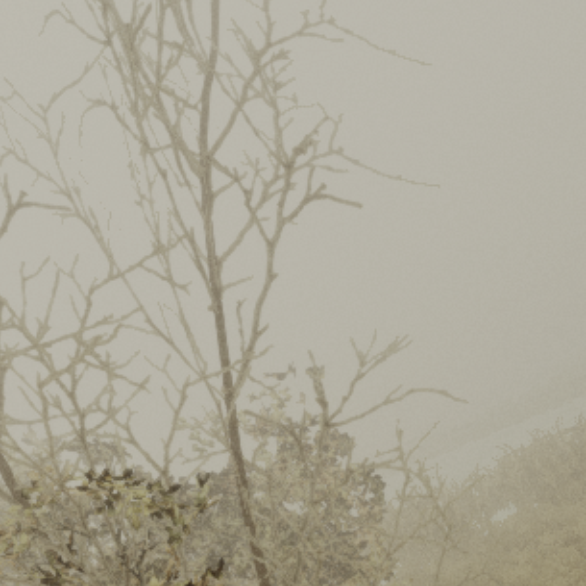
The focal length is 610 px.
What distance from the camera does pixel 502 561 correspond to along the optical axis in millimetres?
11743

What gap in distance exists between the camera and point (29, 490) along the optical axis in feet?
12.9

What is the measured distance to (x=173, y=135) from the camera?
517 centimetres

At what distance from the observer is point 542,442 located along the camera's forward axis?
58.4 ft

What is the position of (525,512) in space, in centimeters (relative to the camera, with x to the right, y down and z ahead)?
(555, 526, 1343)

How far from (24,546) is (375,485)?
20.8 ft

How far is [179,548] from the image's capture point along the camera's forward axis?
4.33 metres

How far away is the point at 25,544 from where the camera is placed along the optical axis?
12.0ft

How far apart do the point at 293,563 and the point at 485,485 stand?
10.9 metres

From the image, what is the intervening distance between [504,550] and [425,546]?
3460mm

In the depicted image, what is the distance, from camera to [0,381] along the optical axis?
4563 millimetres

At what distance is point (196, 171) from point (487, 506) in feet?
47.2

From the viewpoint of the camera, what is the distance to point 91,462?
12.9 feet

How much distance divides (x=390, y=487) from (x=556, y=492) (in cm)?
2884
